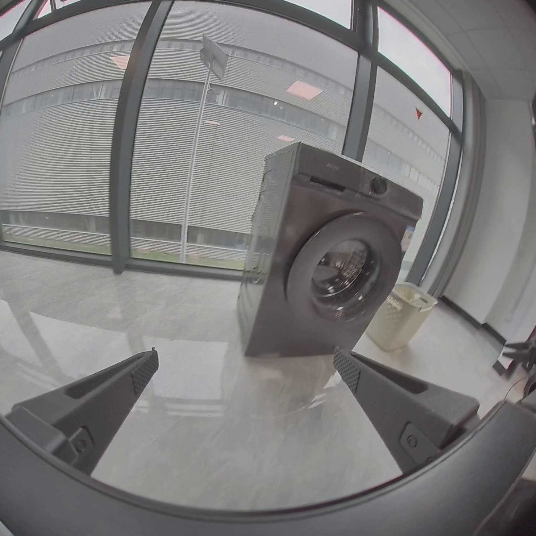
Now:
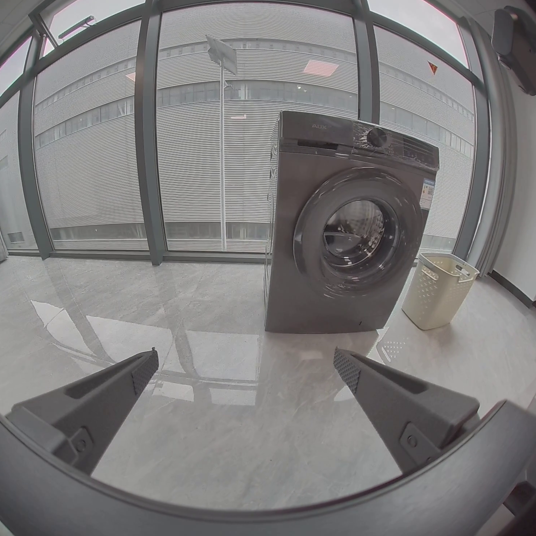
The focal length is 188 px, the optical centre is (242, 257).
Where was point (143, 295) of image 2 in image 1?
[105, 309]
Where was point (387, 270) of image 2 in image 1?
[364, 302]
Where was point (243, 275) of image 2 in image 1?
[214, 292]
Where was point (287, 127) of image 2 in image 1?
[303, 162]
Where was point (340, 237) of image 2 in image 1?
[328, 270]
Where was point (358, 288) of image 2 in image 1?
[337, 317]
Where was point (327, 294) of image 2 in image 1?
[309, 321]
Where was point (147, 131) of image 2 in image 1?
[129, 123]
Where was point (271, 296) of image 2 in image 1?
[256, 323]
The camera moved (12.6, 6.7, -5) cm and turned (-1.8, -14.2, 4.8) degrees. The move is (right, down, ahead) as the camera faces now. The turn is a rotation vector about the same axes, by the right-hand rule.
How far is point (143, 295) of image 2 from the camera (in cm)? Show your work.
Same point in image 1: (105, 309)
Lens distortion: too large to triangulate
Depth ≈ 102.6 cm
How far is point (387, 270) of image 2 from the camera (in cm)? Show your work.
Same point in image 1: (364, 302)
Lens distortion: too large to triangulate
Depth ≈ 61.6 cm
